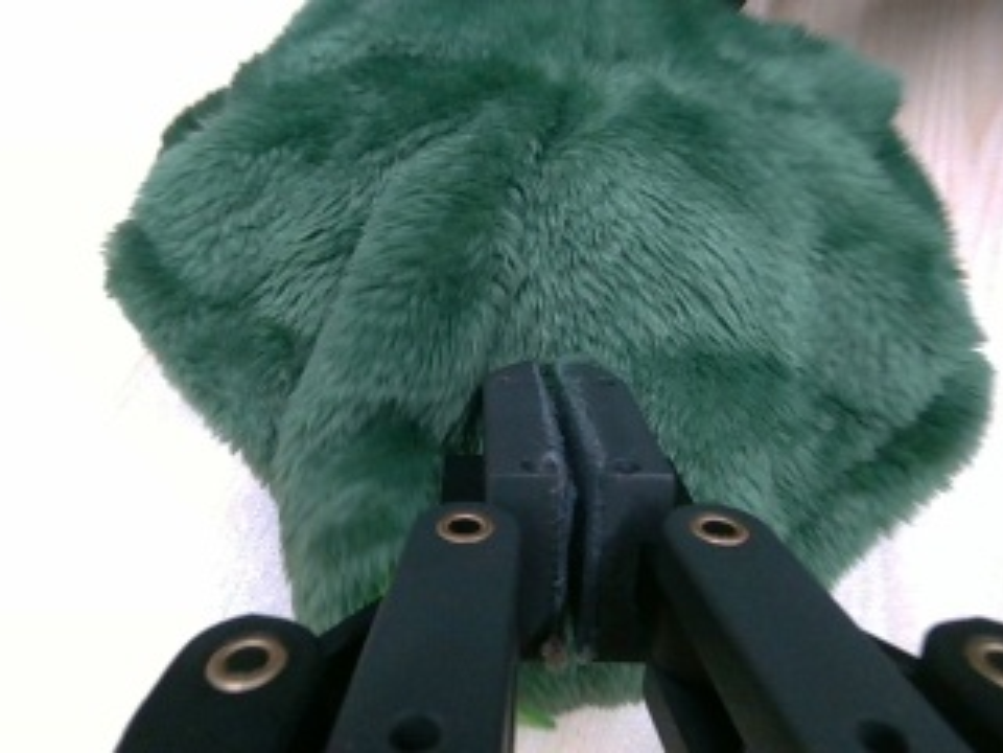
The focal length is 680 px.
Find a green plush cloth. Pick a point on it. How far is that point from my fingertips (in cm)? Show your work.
Where the fingertips would meet: pixel (547, 422), depth ≈ 11.4 cm
Green plush cloth: pixel (562, 221), depth ≈ 12.2 cm
Forward = object depth - fingertip depth = 12.2 - 11.4 = 0.8 cm
Right of the fingertips ≈ 0.4 cm
Down from the fingertips ≈ -3.5 cm
Distance = √(forward² + right² + down²) = √(0.8² + 0.4² + (-3.5)²) = 3.6 cm
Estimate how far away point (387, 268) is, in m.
0.10
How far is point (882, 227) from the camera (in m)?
0.11
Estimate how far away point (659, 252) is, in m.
0.12
